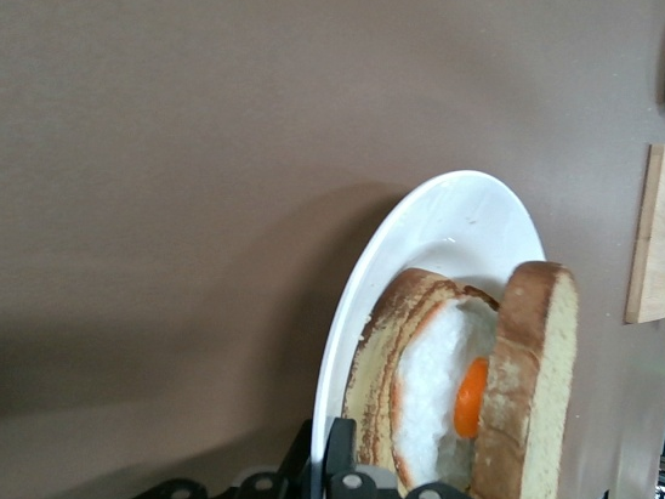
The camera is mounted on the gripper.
Determine whether the spot at pixel (62, 237) is positioned farther from the camera than the spot at pixel (632, 243). Return a boolean.
Answer:
False
For this image, determine the depth of the spot at pixel (46, 33).
Answer:
Somewhere near 11.4 centimetres.
30 centimetres: is the spot at pixel (165, 242) farther than that from the camera? Return a boolean.
Answer:
False
Is the spot at pixel (437, 165) or the spot at pixel (223, 73) the nearer one?
Answer:
The spot at pixel (223, 73), by the look of it.
Find out if the spot at pixel (283, 158) is farther than 30 centimetres from the camera
Return a boolean.
Answer:
False
I need the actual distance from the spot at pixel (62, 237) to the spot at pixel (437, 165), not the on-screen one.
Answer:
They're about 17.3 centimetres apart.
